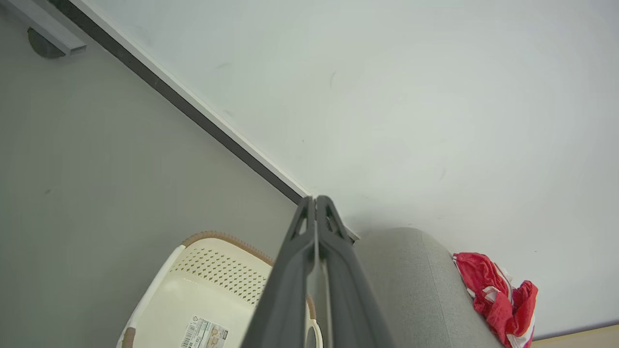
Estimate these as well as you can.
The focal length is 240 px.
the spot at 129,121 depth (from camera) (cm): 52
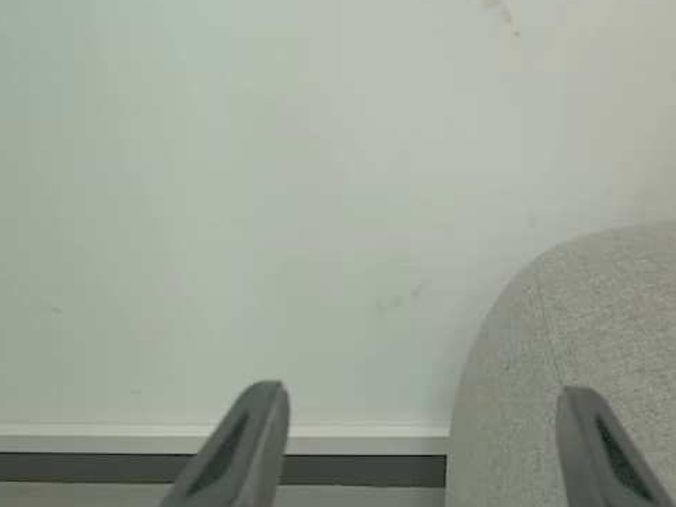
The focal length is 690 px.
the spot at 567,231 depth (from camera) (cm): 50
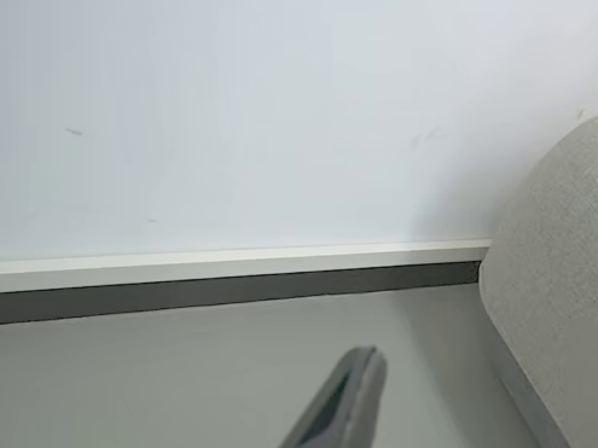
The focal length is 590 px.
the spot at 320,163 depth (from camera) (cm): 58
